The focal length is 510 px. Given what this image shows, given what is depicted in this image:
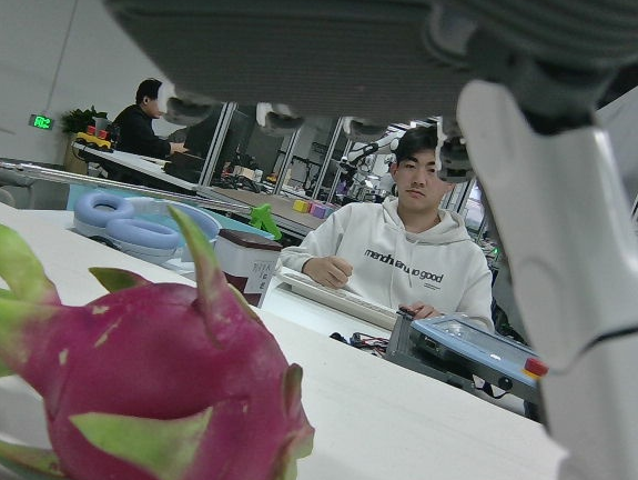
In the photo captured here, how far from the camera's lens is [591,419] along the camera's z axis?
0.269ft

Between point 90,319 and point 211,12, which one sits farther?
point 90,319

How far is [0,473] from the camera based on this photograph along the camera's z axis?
228 mm

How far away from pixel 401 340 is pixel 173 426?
602 millimetres

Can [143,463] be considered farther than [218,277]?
No

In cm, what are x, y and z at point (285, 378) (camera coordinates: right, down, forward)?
(-1.5, 6.1, 22.7)

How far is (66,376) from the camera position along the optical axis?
0.670ft

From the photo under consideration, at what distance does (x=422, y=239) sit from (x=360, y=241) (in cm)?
18.4

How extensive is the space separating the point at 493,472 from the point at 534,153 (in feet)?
1.242

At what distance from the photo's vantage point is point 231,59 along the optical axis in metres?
0.103

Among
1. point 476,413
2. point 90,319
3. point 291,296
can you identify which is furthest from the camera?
point 291,296

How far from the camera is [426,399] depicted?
1.608 feet

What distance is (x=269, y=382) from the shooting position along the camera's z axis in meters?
0.219

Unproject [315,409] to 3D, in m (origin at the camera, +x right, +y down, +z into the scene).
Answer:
(-0.003, 0.131, 0.395)

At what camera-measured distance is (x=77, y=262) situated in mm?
538

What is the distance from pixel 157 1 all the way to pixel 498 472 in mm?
411

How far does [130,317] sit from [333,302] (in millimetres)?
853

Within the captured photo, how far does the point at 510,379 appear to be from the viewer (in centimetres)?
64.2

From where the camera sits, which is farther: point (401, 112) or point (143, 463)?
point (143, 463)

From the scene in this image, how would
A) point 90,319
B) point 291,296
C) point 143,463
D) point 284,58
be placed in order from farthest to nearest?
point 291,296 > point 90,319 > point 143,463 > point 284,58

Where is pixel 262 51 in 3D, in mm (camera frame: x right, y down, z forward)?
(-11, -37, 100)

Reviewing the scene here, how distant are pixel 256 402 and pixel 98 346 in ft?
0.223

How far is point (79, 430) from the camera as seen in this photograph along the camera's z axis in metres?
0.199
